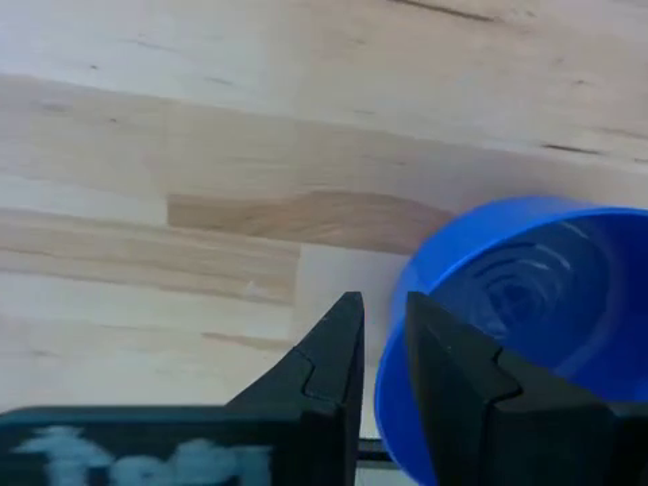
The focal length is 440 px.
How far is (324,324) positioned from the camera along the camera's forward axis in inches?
3.36

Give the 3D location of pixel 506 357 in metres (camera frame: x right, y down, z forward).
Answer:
(0.030, 0.019, 0.070)

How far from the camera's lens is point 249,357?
186mm

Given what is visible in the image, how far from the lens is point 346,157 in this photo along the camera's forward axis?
14.7cm

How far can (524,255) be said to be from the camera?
6.54 inches

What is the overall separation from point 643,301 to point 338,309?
136 mm

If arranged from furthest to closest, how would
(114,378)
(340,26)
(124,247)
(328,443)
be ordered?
(114,378) > (124,247) > (340,26) > (328,443)

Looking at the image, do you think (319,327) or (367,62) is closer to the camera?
(319,327)

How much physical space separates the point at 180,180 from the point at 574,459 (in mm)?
139

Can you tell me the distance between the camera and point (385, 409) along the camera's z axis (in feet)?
0.445

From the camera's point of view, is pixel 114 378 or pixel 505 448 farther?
pixel 114 378

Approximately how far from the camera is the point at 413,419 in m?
0.143

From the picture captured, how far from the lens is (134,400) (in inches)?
7.73

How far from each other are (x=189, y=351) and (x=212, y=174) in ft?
0.254

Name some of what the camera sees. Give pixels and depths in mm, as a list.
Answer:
- blue mini bowl [570, 336]: 180 mm

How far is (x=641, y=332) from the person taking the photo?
161 millimetres

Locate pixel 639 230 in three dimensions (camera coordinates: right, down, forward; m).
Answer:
(0.108, -0.004, 0.143)

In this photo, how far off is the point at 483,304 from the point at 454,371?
11.3 centimetres
